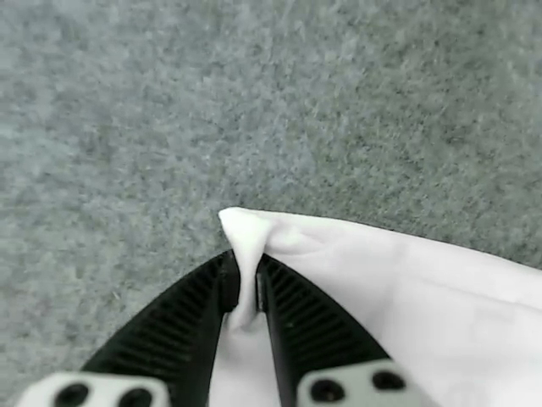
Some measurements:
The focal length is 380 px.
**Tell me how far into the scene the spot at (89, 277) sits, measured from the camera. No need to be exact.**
6 in.

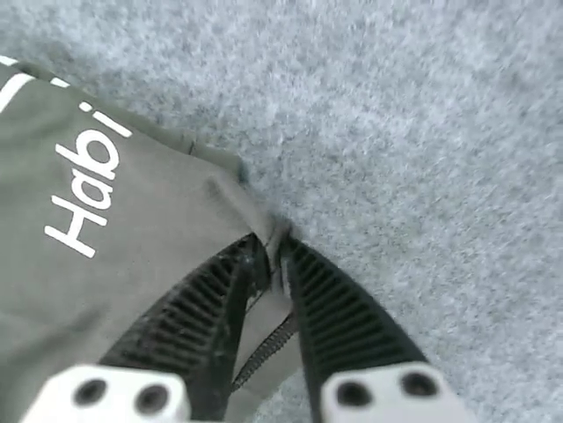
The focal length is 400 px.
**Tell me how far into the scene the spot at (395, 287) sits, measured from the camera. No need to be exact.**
7 in.

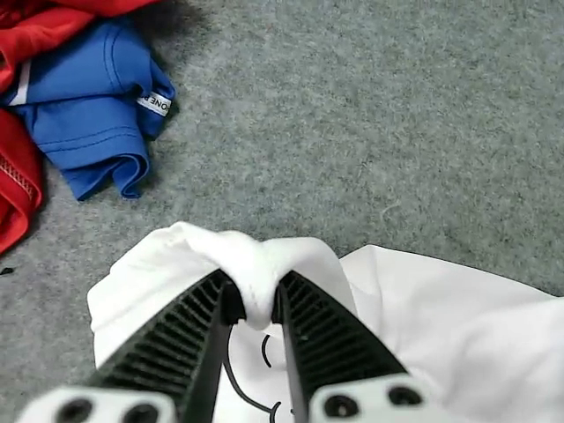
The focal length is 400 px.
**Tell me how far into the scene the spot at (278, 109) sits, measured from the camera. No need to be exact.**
11 in.

